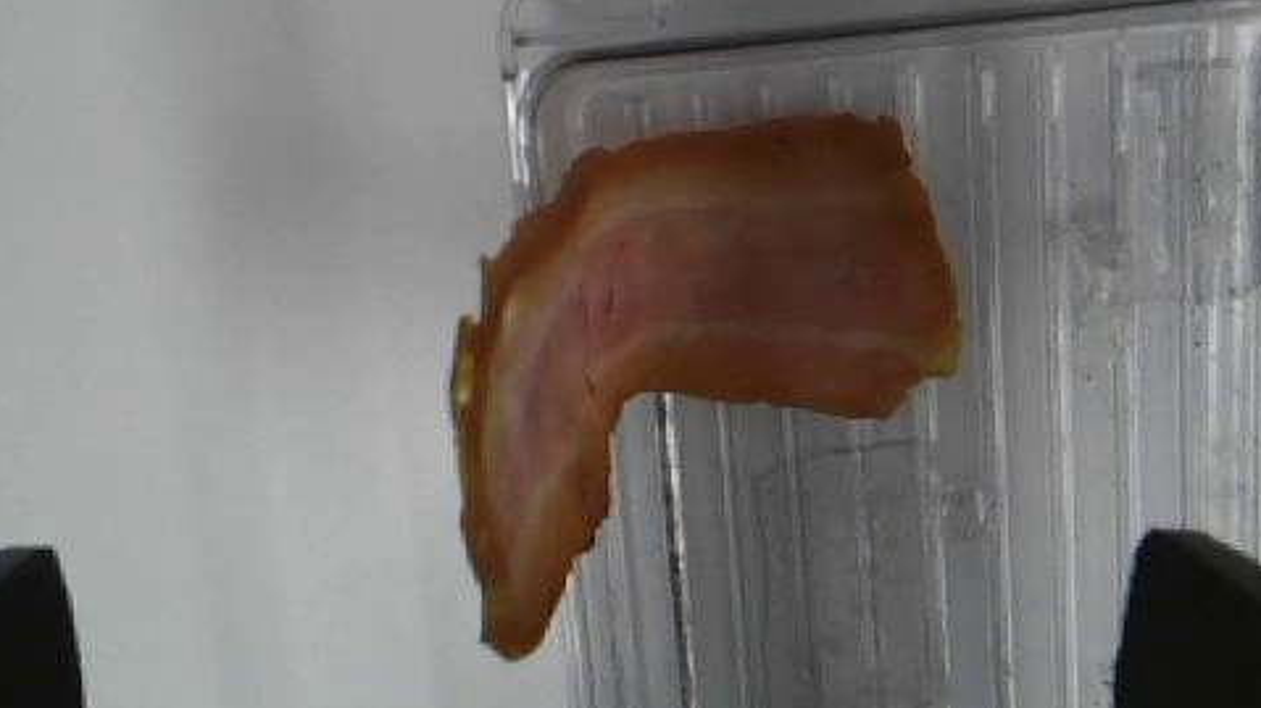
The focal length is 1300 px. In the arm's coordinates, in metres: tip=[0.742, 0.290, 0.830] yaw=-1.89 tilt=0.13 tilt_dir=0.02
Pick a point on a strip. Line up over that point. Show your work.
Strip: at (746, 267)
Where the gripper would land: (607, 437)
Gap right in the picture ≈ 0.022 m
Gap up in the picture ≈ 0.014 m
Picture right, in the arm's axes = (cos(yaw), sin(yaw)) = (cos(-1.89), sin(-1.89)) = (-0.314, -0.949)
Picture up, in the arm's axes = (-sin(yaw), cos(yaw)) = (0.949, -0.314)
Move = gap right × picture right + gap up × picture up = 0.022 × (-0.314, -0.949) + 0.014 × (0.949, -0.314) = (0.006, -0.025) m
New position = tip + move = (0.742, 0.290) + (0.006, -0.025) = (0.748, 0.265) m
Distance to move = √(0.006² + (-0.025)²) = 0.026 m
Already lined up (within 0.02 m)? 0.026 ≥ 0.02, so no
